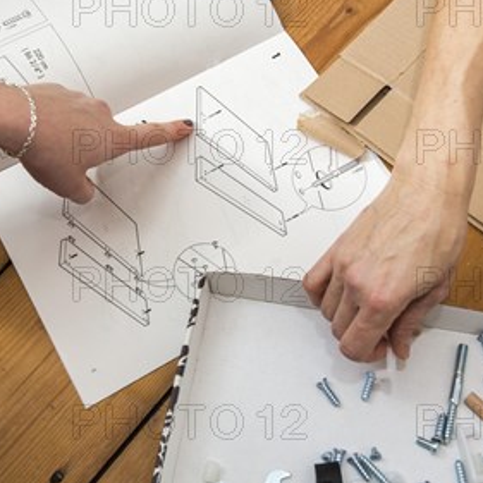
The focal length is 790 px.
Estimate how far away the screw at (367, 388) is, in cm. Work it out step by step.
Endpoints: (372, 371), (365, 402)
True size: about 2.3 cm
Apparent size = sqrt((372 - 365)^2 + (402 - 371)^2) = 32 px
Depth = focal length * true size / apparent size = 790 * 2.3 / 32 = 56.8 cm
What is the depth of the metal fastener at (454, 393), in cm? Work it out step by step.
Endpoints: (464, 343), (447, 444)
True size: about 7.4 cm
Apparent size = sqrt((464 - 447)^2 + (444 - 343)^2) = 102 px
Depth = focal length * true size / apparent size = 790 * 7.4 / 102 = 57.3 cm
